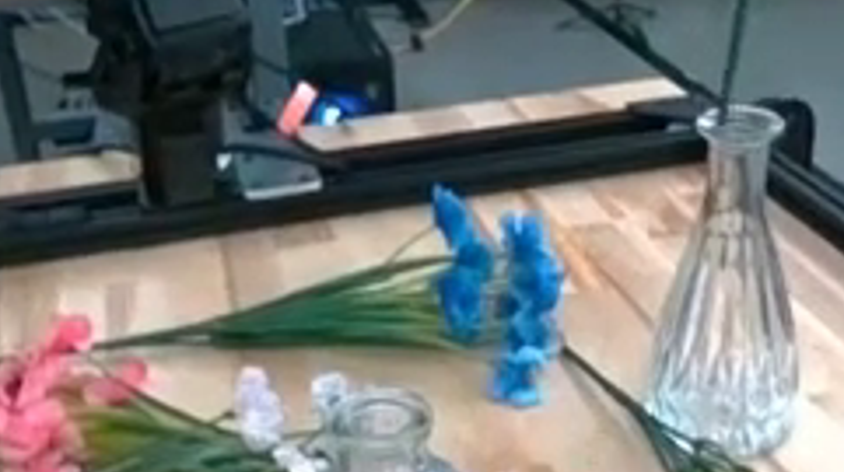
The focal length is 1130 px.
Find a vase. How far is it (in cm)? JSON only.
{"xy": [719, 368], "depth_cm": 44.1}
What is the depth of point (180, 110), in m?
0.590
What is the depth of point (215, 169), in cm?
61.4
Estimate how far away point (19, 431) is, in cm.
42.1
